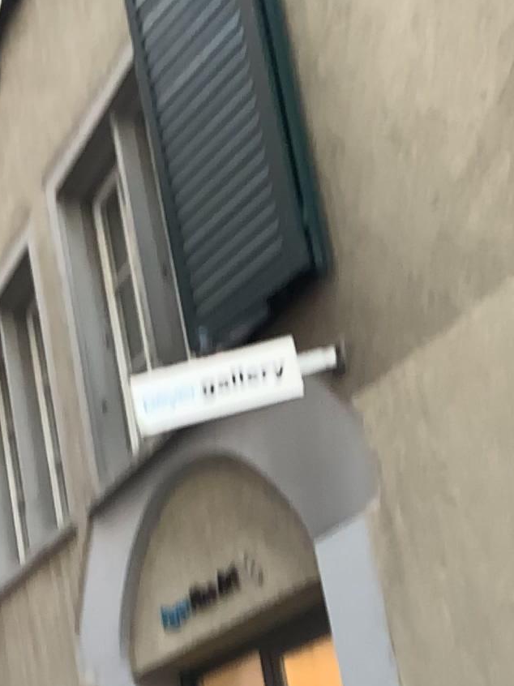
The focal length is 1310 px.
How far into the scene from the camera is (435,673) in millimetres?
3754

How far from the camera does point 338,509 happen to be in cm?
425

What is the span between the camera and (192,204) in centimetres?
490

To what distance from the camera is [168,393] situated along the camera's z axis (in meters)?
4.51

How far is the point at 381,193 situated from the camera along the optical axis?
4.12 m

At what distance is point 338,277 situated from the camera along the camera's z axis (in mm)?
4305
